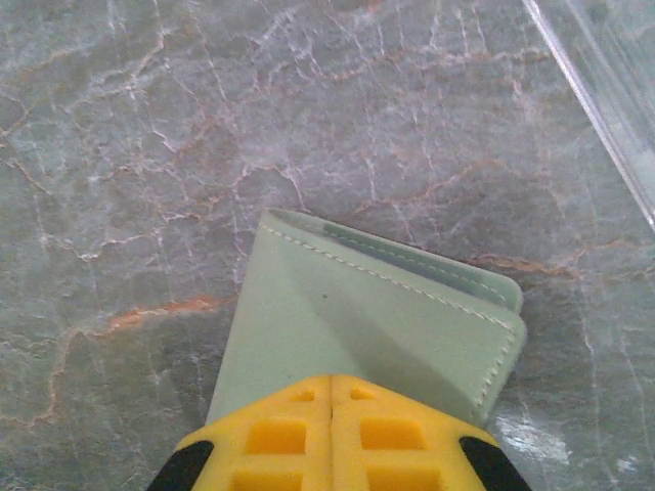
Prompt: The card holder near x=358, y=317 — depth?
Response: 105 mm

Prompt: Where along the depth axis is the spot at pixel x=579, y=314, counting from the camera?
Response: 102 mm

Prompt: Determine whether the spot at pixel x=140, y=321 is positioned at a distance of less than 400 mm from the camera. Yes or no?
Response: yes

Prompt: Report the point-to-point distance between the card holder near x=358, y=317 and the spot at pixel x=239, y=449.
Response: 49 mm

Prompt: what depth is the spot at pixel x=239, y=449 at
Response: 63 mm

